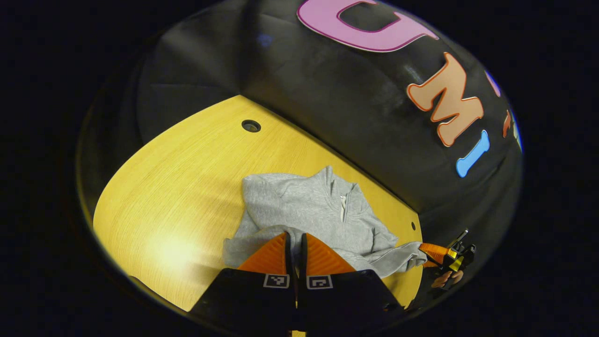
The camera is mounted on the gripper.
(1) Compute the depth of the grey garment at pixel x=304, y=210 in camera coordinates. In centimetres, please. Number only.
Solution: 27.3
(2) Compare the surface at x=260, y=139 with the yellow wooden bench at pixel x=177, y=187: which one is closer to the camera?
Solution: yellow wooden bench at pixel x=177, y=187
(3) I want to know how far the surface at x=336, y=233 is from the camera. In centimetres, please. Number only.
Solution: 27.5
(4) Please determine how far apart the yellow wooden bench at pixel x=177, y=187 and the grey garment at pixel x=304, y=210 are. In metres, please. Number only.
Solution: 0.233
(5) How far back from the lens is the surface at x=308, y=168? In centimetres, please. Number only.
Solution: 37.5
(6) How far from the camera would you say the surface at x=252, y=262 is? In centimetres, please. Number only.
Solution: 8.0
